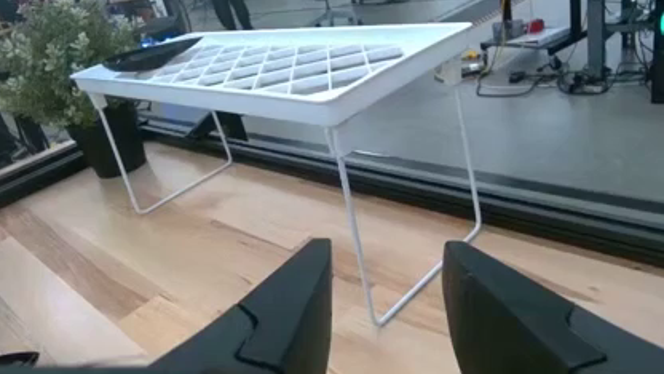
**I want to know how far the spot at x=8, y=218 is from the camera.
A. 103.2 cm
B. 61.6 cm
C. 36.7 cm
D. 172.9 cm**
B

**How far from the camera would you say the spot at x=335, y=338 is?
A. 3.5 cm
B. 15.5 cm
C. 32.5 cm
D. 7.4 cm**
C

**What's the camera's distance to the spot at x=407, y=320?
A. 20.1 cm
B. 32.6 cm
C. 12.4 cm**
B

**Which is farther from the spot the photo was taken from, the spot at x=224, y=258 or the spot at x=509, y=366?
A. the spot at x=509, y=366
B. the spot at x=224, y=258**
B

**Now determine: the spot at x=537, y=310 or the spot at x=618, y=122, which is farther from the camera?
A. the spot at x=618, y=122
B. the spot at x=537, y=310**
A

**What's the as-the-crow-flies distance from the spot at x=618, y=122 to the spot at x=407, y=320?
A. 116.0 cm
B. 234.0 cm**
B

